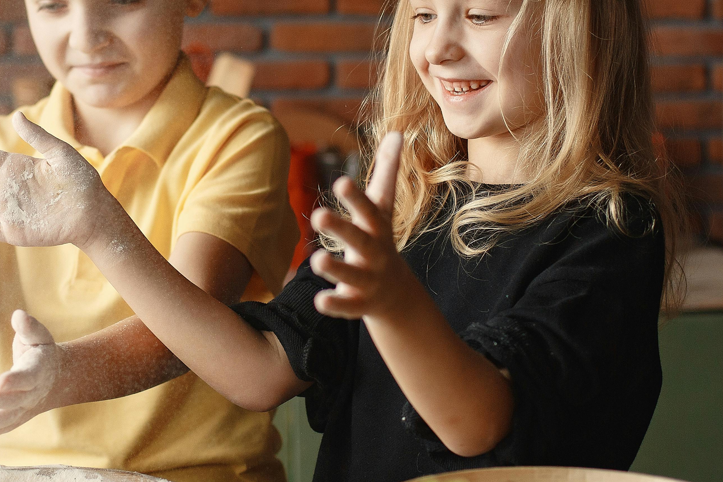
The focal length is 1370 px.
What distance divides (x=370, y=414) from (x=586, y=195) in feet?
0.88

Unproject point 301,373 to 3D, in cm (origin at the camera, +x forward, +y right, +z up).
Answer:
(120, -5, -12)

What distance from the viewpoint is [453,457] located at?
113 centimetres

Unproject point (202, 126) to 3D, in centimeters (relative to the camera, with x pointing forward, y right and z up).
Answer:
(133, -15, 11)

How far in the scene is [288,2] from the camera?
255 cm

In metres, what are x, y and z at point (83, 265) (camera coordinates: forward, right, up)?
(1.30, -0.27, -0.02)

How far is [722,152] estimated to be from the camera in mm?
2716

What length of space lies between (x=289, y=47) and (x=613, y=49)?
143 centimetres

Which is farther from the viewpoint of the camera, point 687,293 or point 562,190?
point 687,293

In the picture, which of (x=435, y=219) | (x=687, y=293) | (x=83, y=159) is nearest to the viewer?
(x=83, y=159)

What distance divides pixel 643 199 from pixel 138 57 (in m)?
0.47

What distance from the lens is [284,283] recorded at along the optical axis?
54.0 inches

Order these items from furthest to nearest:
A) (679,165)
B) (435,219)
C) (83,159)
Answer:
(679,165), (435,219), (83,159)

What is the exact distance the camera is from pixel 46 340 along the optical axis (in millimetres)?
1029

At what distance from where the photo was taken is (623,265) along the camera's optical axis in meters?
1.11

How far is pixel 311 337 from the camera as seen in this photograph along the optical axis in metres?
1.20

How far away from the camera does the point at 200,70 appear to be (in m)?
2.12

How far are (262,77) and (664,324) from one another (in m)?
0.98

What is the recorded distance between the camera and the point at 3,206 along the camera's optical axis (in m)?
1.07

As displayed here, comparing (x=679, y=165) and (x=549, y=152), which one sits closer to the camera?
(x=549, y=152)

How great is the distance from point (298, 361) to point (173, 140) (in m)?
0.27

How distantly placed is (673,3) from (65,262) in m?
1.68

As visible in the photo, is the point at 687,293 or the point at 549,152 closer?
the point at 549,152
